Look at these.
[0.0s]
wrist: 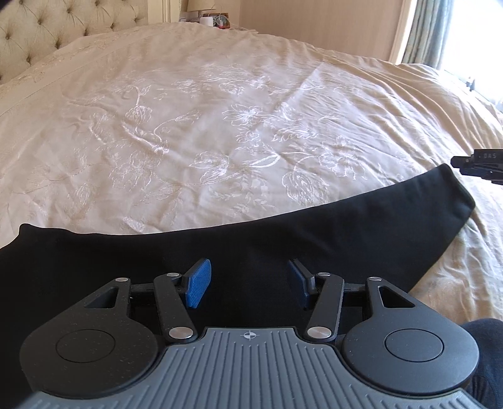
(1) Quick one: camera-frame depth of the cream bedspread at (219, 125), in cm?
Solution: 31.4 cm
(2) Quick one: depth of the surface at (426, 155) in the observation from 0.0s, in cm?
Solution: 32.6 cm
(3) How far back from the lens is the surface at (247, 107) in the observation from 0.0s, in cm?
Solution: 35.7 cm
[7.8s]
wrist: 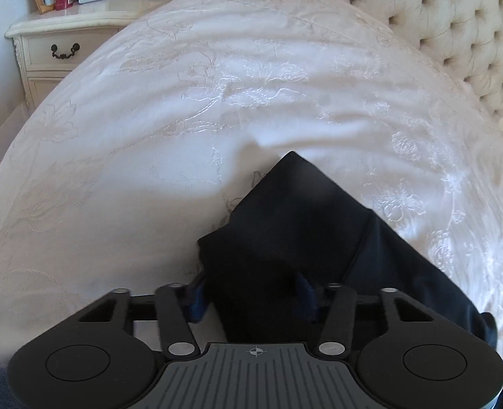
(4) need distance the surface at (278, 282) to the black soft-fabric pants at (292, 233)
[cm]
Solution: 3.2 cm
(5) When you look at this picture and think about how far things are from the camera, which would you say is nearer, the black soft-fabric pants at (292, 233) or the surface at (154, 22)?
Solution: the black soft-fabric pants at (292, 233)
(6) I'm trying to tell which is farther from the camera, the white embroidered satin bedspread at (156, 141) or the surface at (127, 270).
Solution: the white embroidered satin bedspread at (156, 141)
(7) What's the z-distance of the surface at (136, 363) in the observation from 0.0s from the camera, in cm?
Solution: 4.5 cm
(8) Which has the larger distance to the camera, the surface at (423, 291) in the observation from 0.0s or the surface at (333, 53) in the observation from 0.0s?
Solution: the surface at (333, 53) in the observation from 0.0s
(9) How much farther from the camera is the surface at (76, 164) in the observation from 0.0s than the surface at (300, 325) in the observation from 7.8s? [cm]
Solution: 11.8 cm
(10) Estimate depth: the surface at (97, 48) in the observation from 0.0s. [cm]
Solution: 52.4 cm
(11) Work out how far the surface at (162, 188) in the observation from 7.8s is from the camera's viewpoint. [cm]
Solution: 14.7 cm
